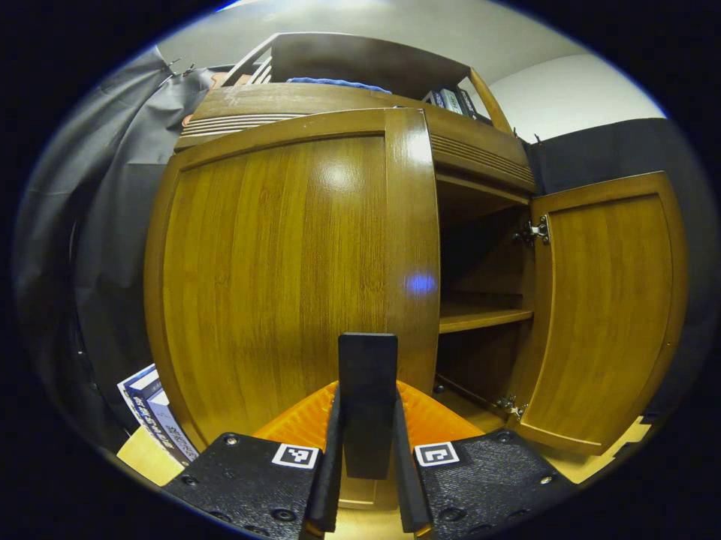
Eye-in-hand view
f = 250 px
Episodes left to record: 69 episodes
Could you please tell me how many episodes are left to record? There are 69 episodes left to record.
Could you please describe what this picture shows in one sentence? A fisheye view shows a black and orange gripper in front of a wooden cabinet whose right side is open, with dark fabric hanging around it.
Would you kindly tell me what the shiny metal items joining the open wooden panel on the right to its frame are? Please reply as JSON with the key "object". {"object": "hinges"}
How far into the scene is the bare inner shelf @ <482, 319>, counting from the camera? Around 30 centimeters.
Are the camera and the surface at <303, 214> more than 11 centimeters apart? Answer yes or no. Yes.
